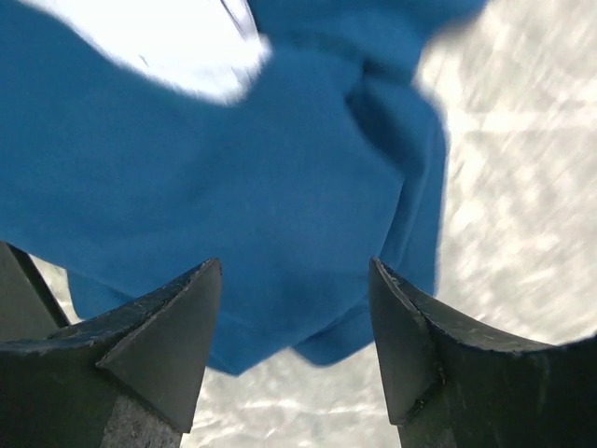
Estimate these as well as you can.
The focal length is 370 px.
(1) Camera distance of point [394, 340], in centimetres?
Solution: 10.3 centimetres
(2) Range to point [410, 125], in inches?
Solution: 8.9 inches
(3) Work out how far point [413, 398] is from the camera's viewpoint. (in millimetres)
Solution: 83 millimetres
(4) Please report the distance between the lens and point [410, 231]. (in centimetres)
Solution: 25.6 centimetres
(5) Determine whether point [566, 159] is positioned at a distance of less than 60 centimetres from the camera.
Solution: yep
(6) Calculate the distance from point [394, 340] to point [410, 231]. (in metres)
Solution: 0.162 metres
